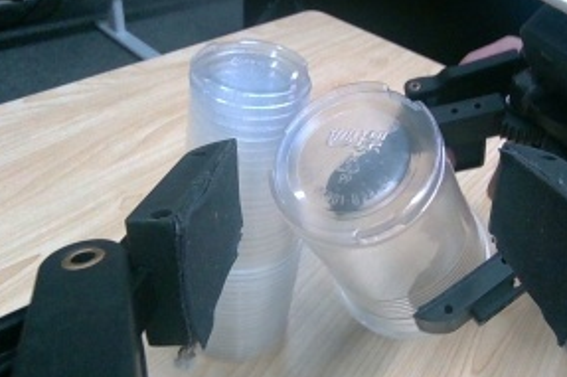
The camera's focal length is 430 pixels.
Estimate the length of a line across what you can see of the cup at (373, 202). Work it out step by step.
Physical size ≈ 9.1 cm
Edges: (327, 94), (428, 333)
Size in pixels = √((428 − 327)² + (333 − 94)²) = 259 px
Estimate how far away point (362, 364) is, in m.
0.275
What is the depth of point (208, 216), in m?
0.082
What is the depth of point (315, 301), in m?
0.306
